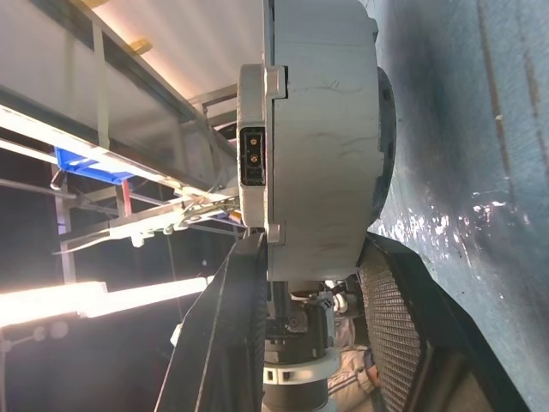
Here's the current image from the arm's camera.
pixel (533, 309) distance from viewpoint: 8.2 centimetres
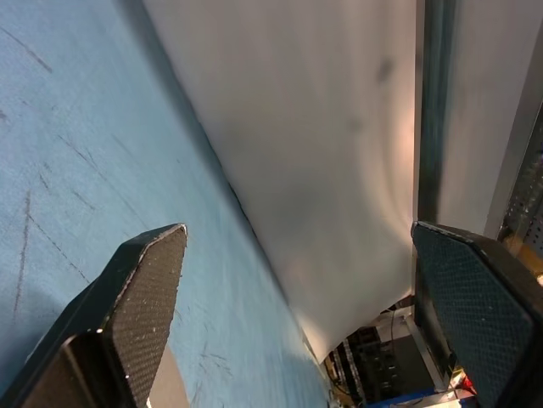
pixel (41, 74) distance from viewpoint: 21.8 centimetres
